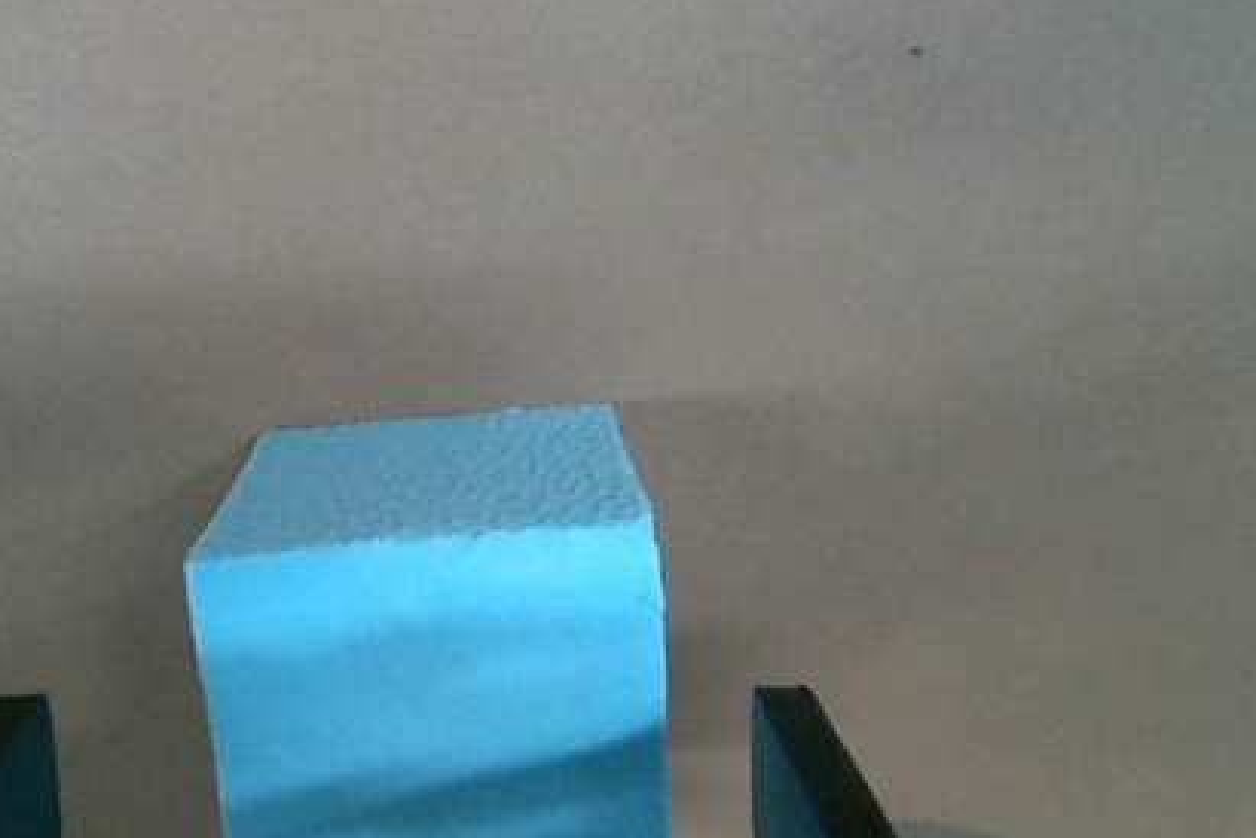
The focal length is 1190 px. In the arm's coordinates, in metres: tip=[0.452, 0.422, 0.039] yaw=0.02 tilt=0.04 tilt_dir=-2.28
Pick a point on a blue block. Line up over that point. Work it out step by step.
Blue block: at (438, 720)
Spot straight below the gripper: (406, 713)
Error right in the picture ≈ 0.005 m
Error up in the picture ≈ 0.013 m
Picture right, in the arm's axes = (cos(yaw), sin(yaw)) = (cos(0.02), sin(0.02)) = (1.000, 0.020)
Picture up, in the arm's axes = (-sin(yaw), cos(yaw)) = (-0.020, 1.000)
Move = error right × picture right + error up × picture up = 0.005 × (1.000, 0.020) + 0.013 × (-0.020, 1.000) = (0.005, 0.013) m
New position = tip + move = (0.452, 0.422) + (0.005, 0.013) = (0.457, 0.435) m
Length of the move = √(0.005² + 0.013²) = 0.014 m
Lined up before the move (within 0.02 m)? 0.014 < 0.02, so yes
